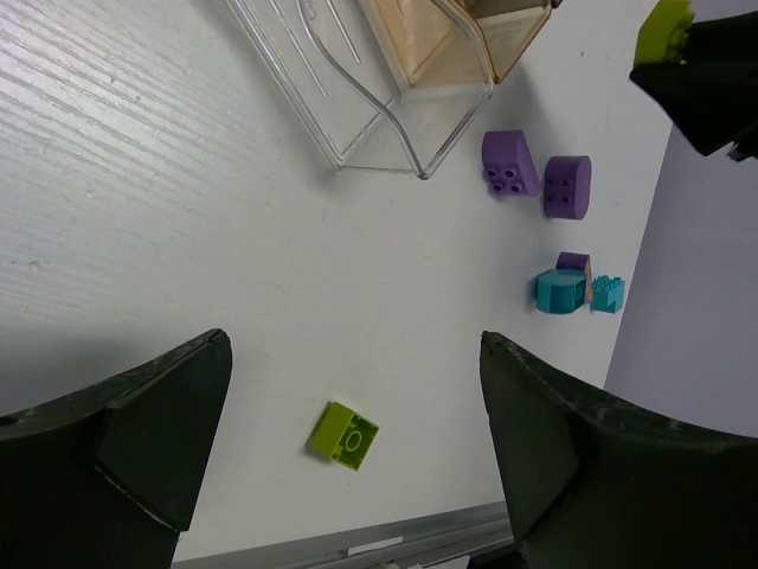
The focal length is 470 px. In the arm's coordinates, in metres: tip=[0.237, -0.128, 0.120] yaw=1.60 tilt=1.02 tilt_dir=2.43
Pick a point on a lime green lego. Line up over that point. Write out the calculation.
Lime green lego: at (661, 40)
Where the gripper would land: (189, 292)
Gap right in the image ≈ 0.281 m
Gap up in the image ≈ 0.148 m
Image right, in the arm's axes = (cos(yaw), sin(yaw)) = (cos(1.60), sin(1.60)) = (-0.029, 1.000)
Image up, in the arm's axes = (-sin(yaw), cos(yaw)) = (-1.000, -0.029)
Move = gap right * image right + gap up * image up = 0.281 * (-0.029, 1.000) + 0.148 * (-1.000, -0.029) = (-0.156, 0.277) m
New position = tip + move = (0.237, -0.128) + (-0.156, 0.277) = (0.081, 0.149) m
Distance to move = sqrt((-0.156)^2 + 0.277^2) = 0.318 m
Lined up before moving (within 0.02 m)? 0.318 >= 0.02, so no
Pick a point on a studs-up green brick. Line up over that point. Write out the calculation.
Studs-up green brick: at (344, 435)
Where the gripper would land: (189, 292)
Gap right in the image ≈ 0.084 m
Gap up in the image ≈ -0.102 m
Image right, in the arm's axes = (cos(yaw), sin(yaw)) = (cos(1.60), sin(1.60)) = (-0.029, 1.000)
Image up, in the arm's axes = (-sin(yaw), cos(yaw)) = (-1.000, -0.029)
Move = gap right * image right + gap up * image up = 0.084 * (-0.029, 1.000) + (-0.102) * (-1.000, -0.029) = (0.100, 0.087) m
New position = tip + move = (0.237, -0.128) + (0.100, 0.087) = (0.337, -0.041) m
Distance to move = sqrt(0.100^2 + 0.087^2) = 0.133 m
Lined up before moving (within 0.02 m)? 0.133 >= 0.02, so no
